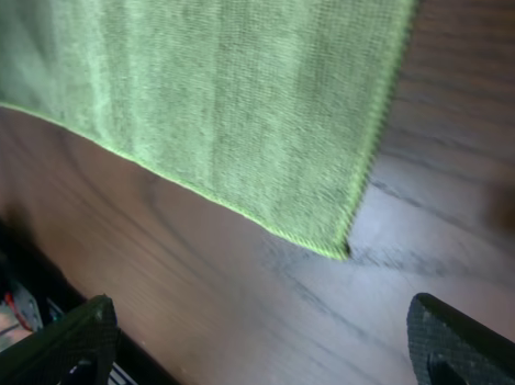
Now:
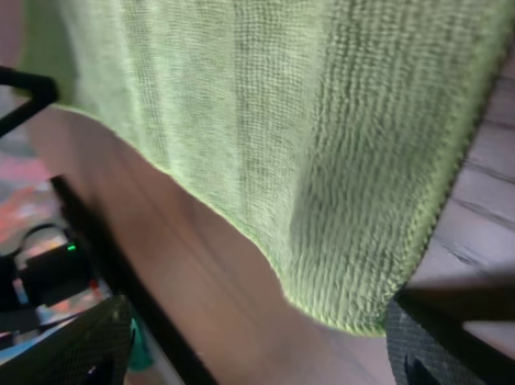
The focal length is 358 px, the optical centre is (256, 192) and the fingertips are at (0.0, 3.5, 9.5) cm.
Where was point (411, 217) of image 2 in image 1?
[354, 160]
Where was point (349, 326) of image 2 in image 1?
[315, 245]
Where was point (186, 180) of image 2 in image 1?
[153, 162]
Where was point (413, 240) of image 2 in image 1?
[356, 177]
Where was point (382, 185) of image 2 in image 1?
[337, 137]
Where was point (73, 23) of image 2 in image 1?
[20, 21]
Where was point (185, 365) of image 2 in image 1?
[128, 359]
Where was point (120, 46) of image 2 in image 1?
[88, 45]
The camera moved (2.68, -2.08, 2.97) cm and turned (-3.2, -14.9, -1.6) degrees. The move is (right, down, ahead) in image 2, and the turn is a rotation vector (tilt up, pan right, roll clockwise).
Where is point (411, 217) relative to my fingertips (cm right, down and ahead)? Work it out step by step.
In image 1: (354, 160)
Lens distortion: small
With the camera's turn undone = (354, 160) rotated by (3.2, 14.9, 1.6) degrees = (467, 139)
Disparity in y = 139 − 217 = -78 px
Pixels from centre = 139 − 192 = -53 px
Depth = (focal length × move down − pixels from centre × move ahead) / disparity = (358 × (-2.08) − (-53) × 2.97) / (-78) = (-744.64 − (-157.41)) / (-78) = -587.23 / (-78) = 7.5 cm
Right of the camera = (x − centre x) × depth / focal length = (411 − 256) × 7.5 / 358 = 3.2 cm
Down from the camera = (y − centre y) × depth / focal length = (217 − 192) × 7.5 / 358 = 0.5 cm
Offset = (right, down, depth) − fingertips = (3.2, 0.5, 7.5) − (0.0, 3.5, 9.5) = (3.2, -3.0, -2.0) cm
Between the fingers? no
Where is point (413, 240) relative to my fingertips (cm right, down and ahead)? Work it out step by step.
In image 1: (356, 177)
Lens distortion: small
With the camera's turn undone = (356, 177) rotated by (3.2, 14.9, 1.6) degrees = (468, 158)
Disparity in y = 158 − 240 = -82 px
Pixels from centre = 158 − 192 = -34 px
Depth = (focal length × move down − pixels from centre × move ahead) / disparity = (358 × (-2.08) − (-34) × 2.97) / (-82) = (-744.64 − (-100.98)) / (-82) = -643.66 / (-82) = 7.8 cm
Right of the camera = (x − centre x) × depth / focal length = (413 − 256) × 7.8 / 358 = 3.4 cm
Down from the camera = (y − centre y) × depth / focal length = (240 − 192) × 7.8 / 358 = 1.0 cm
Offset = (right, down, depth) − fingertips = (3.4, 1.0, 7.8) − (0.0, 3.5, 9.5) = (3.4, -2.5, -1.7) cm
Between the fingers? no
